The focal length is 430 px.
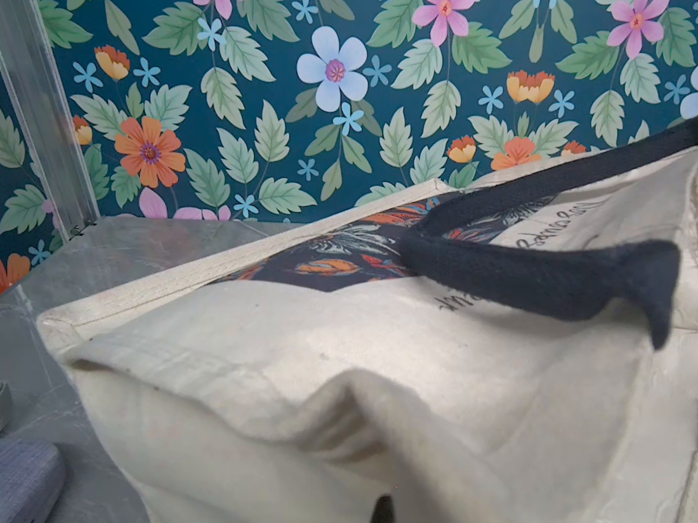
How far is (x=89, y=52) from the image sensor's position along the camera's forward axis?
56.3cm

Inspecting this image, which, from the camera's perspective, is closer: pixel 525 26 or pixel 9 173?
pixel 525 26

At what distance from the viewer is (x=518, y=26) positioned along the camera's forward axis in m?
0.495

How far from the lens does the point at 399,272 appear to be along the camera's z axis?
0.521 ft

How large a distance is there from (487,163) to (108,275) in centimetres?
46.5

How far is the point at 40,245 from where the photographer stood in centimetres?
59.7

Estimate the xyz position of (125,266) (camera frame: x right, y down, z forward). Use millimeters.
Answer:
(-235, 6, 499)

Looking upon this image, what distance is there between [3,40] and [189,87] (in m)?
0.187

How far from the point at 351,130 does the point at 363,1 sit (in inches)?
5.45

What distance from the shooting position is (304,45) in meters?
0.532

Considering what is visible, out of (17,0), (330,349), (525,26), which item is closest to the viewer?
(330,349)

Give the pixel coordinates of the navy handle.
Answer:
[546,279]

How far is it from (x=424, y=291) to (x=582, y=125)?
1.686 ft

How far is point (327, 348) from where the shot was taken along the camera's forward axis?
121 mm

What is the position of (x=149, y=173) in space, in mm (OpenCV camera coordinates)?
(-261, -110, 622)

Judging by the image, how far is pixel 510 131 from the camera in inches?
21.46

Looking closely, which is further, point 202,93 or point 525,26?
point 202,93

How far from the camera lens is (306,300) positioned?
145 mm
